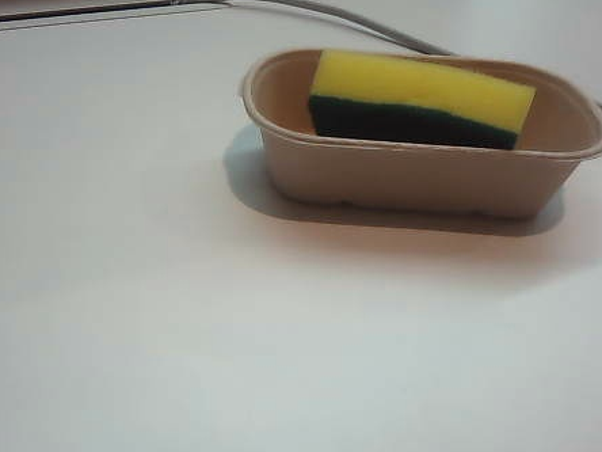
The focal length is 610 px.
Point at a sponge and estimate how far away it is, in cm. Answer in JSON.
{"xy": [365, 95], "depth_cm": 31.1}
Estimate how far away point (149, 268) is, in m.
0.296
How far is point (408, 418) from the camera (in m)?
0.238
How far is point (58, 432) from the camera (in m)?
0.226
